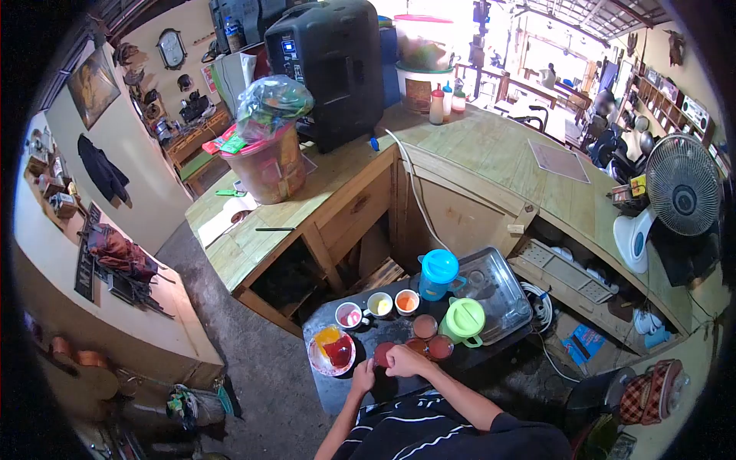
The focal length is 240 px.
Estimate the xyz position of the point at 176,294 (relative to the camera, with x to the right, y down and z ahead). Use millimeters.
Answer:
(-1528, 479, 1255)

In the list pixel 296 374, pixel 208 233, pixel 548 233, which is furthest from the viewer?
pixel 296 374

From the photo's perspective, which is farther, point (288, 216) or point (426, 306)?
point (426, 306)

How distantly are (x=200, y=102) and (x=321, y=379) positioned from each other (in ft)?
11.314

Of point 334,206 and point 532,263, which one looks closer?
point 334,206

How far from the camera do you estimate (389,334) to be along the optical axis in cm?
73.9

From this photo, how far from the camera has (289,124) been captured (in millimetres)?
549

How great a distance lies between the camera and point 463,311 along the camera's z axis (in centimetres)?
56.7

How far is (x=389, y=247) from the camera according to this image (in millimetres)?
1327

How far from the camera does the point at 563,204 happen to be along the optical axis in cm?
63.6

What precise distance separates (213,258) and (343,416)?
0.586m

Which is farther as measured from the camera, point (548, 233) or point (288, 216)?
point (548, 233)

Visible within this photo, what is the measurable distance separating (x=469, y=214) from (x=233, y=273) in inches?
34.14

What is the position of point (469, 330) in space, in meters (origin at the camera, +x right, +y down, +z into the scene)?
(0.240, 0.259, 0.548)

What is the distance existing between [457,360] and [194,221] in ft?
3.525

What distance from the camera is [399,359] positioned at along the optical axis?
1.696 feet

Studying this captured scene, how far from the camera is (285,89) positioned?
51.3cm

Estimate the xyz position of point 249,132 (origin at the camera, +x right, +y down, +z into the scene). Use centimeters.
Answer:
(-31.7, -24.5, 48.5)

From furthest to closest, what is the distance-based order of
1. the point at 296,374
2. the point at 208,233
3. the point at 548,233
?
the point at 296,374
the point at 548,233
the point at 208,233

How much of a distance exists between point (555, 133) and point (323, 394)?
8.845 ft

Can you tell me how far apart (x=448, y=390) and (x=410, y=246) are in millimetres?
879

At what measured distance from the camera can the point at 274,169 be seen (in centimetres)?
61.6

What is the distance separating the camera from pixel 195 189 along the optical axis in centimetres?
204.6
